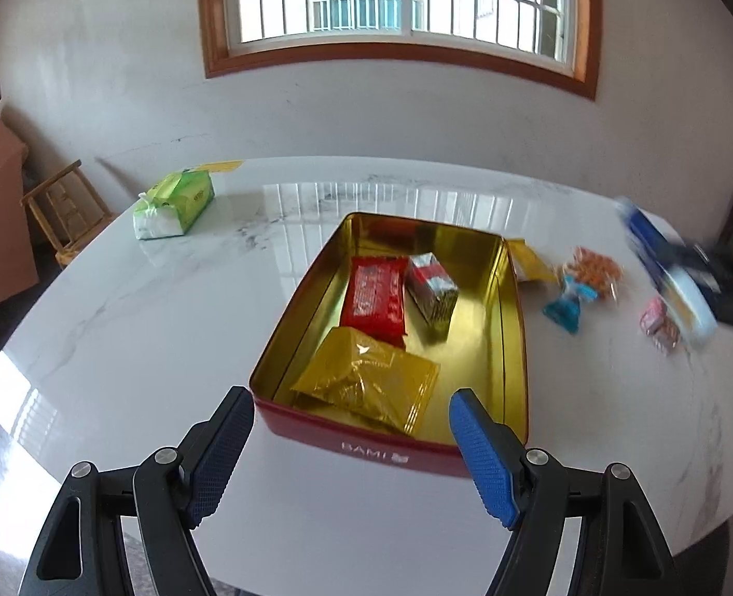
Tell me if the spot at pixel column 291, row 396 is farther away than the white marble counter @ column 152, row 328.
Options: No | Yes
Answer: No
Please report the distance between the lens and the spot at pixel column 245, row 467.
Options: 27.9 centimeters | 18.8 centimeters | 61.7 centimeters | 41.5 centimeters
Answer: 18.8 centimeters
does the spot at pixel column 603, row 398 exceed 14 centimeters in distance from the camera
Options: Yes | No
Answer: Yes
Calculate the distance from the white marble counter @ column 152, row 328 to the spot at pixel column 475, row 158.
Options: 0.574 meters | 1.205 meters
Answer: 1.205 meters
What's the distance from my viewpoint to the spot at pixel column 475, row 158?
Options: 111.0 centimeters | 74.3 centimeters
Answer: 111.0 centimeters
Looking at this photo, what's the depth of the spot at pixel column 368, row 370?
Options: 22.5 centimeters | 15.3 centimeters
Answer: 22.5 centimeters
